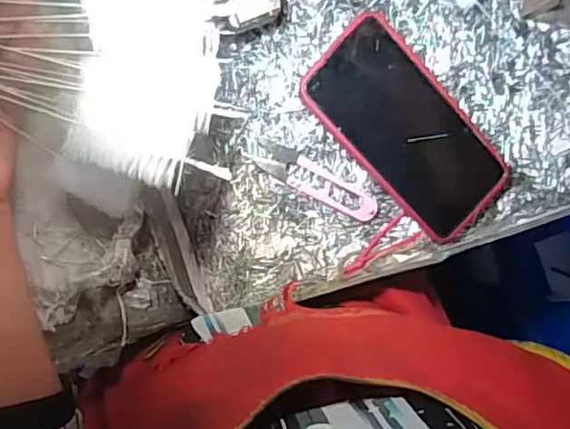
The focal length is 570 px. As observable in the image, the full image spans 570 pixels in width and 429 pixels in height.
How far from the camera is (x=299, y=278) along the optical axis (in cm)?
42.8

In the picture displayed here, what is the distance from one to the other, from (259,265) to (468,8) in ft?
0.793

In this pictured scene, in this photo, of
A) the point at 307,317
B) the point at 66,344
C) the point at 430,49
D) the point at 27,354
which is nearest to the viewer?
the point at 27,354

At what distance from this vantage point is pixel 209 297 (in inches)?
16.29

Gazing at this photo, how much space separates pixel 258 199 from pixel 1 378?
0.694 ft

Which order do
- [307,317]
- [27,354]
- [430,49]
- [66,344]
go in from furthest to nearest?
[430,49] → [66,344] → [307,317] → [27,354]

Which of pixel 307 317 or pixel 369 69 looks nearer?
pixel 307 317

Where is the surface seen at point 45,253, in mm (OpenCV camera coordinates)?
(-169, 28, 398)

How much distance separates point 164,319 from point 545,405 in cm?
26.4

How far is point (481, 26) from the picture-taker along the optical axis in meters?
0.448

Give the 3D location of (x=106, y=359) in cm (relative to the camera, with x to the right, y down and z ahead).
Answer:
(-12.7, 10.3, 39.2)

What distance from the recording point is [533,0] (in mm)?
450

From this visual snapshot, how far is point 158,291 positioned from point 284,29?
0.659ft

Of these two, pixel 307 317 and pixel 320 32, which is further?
pixel 320 32

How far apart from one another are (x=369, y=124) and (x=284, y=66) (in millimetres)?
71

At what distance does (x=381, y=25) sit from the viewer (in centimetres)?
40.6

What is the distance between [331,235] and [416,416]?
210 millimetres

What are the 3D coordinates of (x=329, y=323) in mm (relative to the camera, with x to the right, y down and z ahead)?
(27, 68, 346)

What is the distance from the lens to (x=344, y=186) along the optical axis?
428 mm

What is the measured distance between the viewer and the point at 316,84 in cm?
40.1

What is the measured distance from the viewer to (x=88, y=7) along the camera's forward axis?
0.279 metres

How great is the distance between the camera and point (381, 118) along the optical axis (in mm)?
416
